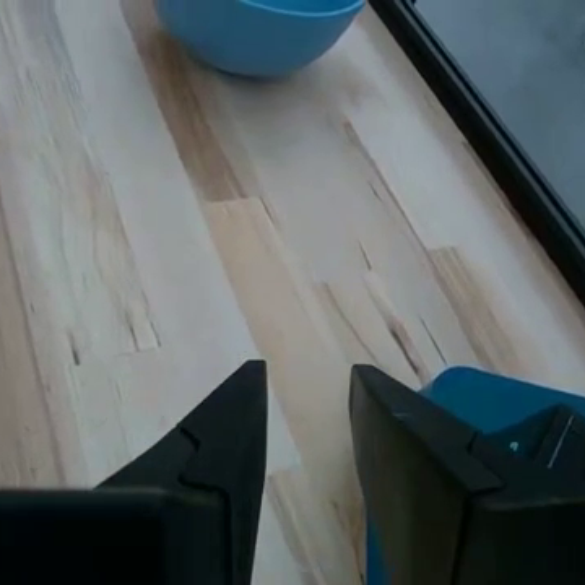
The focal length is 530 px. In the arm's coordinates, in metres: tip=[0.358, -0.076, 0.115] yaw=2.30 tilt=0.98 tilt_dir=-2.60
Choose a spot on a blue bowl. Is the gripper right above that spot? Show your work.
Blue bowl: pixel (255, 38)
Spot straight below the gripper: (201, 517)
Error right in the picture ≈ 0.004 m
Error up in the picture ≈ 0.250 m
Picture right, in the arm's axes = (cos(yaw), sin(yaw)) = (cos(2.30), sin(2.30)) = (-0.666, 0.746)
Picture up, in the arm's axes = (-sin(yaw), cos(yaw)) = (-0.746, -0.666)
Move = error right × picture right + error up × picture up = 0.004 × (-0.666, 0.746) + 0.250 × (-0.746, -0.666) = (-0.189, -0.164) m
Target = tip + move = (0.358, -0.076) + (-0.189, -0.164) = (0.169, -0.240) m
Distance to move = √((-0.189)² + (-0.164)²) = 0.250 m
Lined up (within 0.02 m)? 0.250 ≥ 0.02, so no
